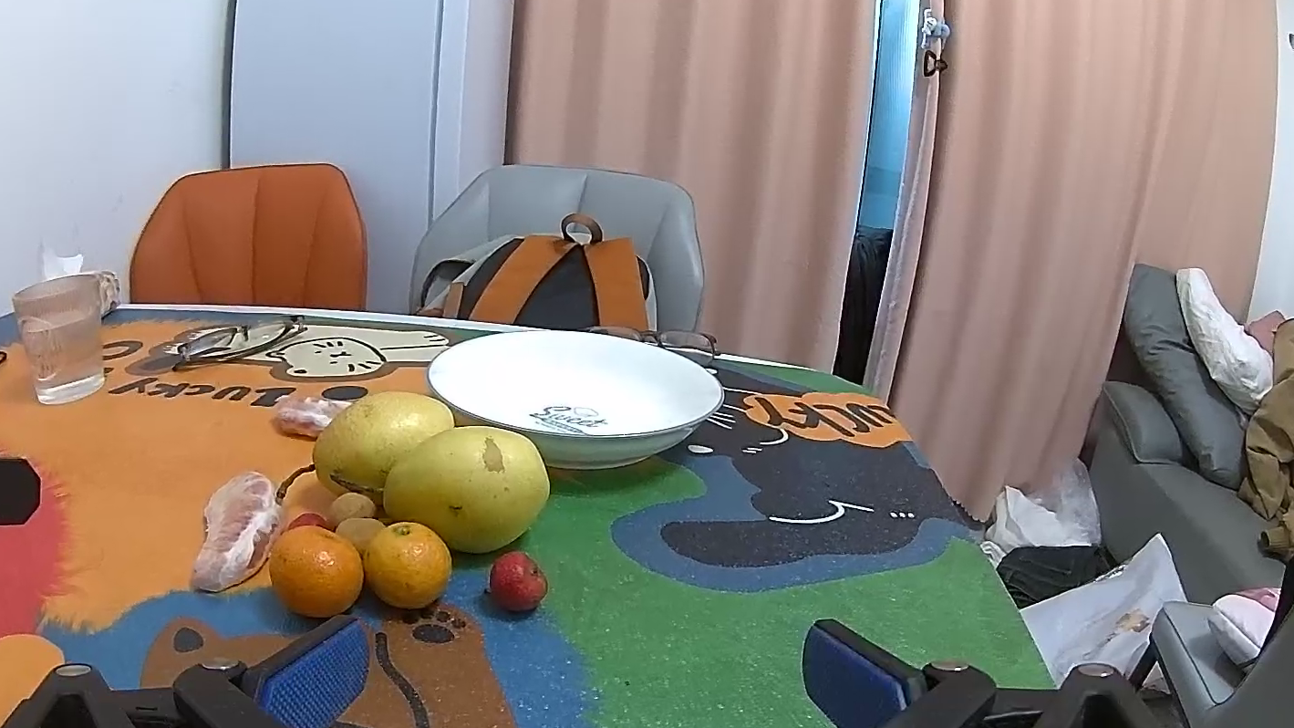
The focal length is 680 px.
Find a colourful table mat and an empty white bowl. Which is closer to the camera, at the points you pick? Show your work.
Colourful table mat: at (748, 551), depth ≈ 35.7 cm
Empty white bowl: at (574, 396), depth ≈ 51.3 cm
Depths: 35.7 < 51.3
Closer to the camera: colourful table mat
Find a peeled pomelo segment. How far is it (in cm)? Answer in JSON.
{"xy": [243, 530], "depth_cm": 30.2}
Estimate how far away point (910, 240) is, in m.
1.51
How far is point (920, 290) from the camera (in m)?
1.56
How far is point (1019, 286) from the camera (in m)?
1.52
